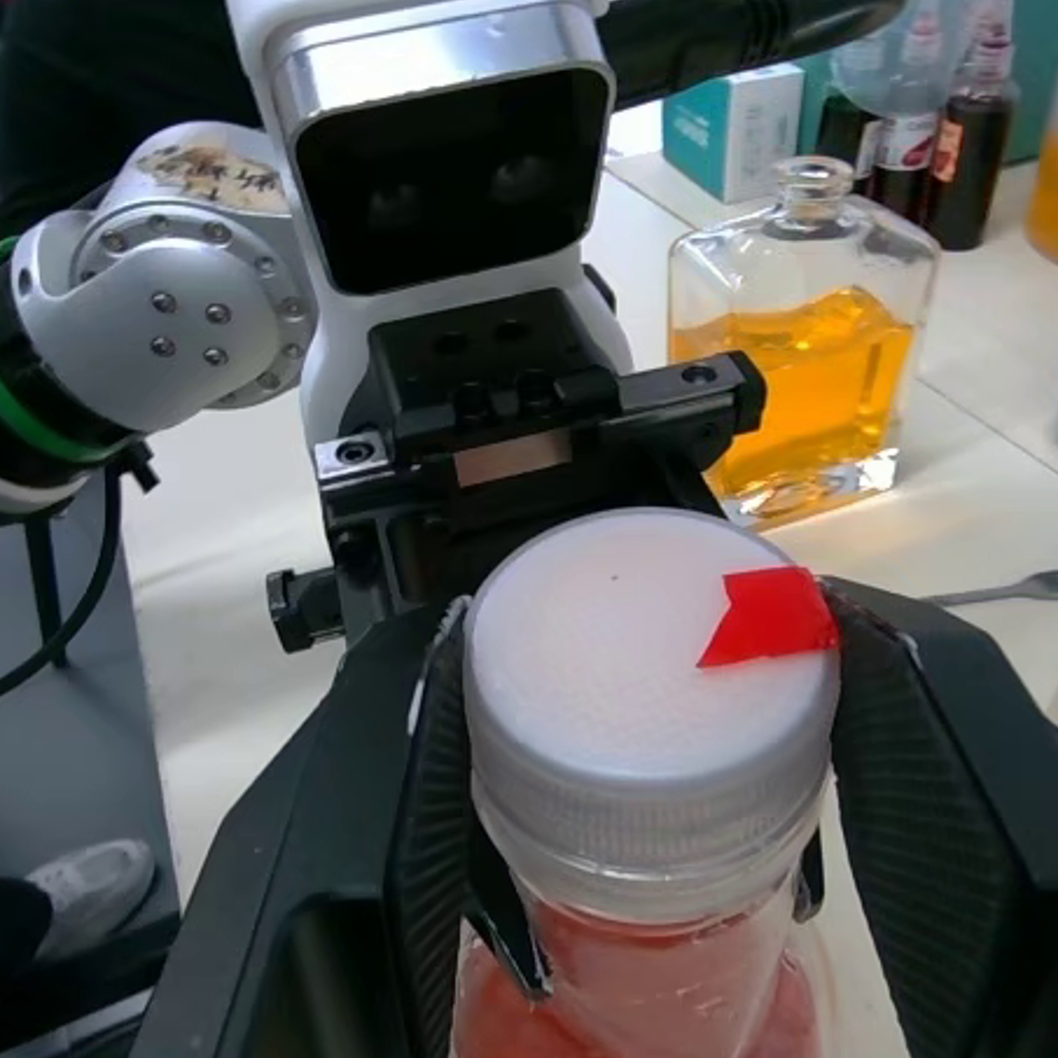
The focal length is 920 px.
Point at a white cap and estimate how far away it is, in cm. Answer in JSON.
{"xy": [643, 783], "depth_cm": 7.6}
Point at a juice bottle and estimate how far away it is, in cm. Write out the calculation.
Position in the image: (816, 286)
Edges: (672, 317), (912, 364)
Apparent span = √((912 − 672)² + (364 − 317)²) = 245 px
Physical span ≈ 9.6 cm
Depth = focal length × physical span ÷ apparent span = 920 × 9.6 ÷ 245 = 36.0 cm
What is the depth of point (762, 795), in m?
0.079
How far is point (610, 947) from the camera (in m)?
0.099
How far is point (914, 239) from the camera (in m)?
0.333
